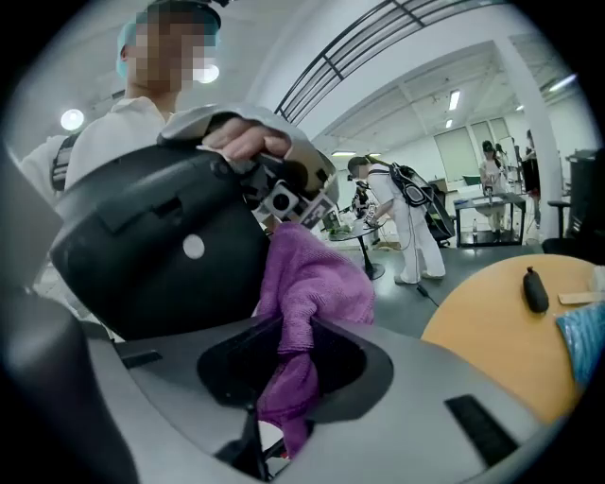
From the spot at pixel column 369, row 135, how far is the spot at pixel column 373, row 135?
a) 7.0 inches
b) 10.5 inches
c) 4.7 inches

a

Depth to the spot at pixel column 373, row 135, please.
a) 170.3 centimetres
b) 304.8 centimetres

b

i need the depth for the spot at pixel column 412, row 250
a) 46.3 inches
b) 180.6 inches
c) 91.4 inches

a

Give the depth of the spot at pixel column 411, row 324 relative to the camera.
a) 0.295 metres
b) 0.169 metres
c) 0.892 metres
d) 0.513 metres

c

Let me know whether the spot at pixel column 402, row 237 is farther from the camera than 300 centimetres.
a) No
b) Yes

a

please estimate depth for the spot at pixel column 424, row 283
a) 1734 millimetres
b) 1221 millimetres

b

